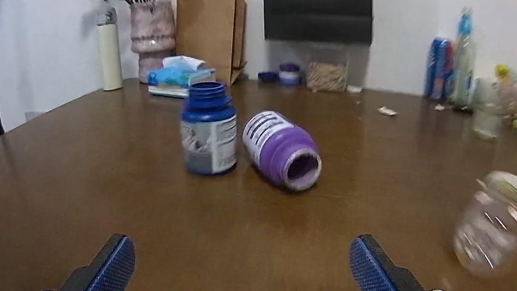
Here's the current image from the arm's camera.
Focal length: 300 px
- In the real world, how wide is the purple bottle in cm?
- roughly 6.1 cm
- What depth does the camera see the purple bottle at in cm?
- It's 28.5 cm away.
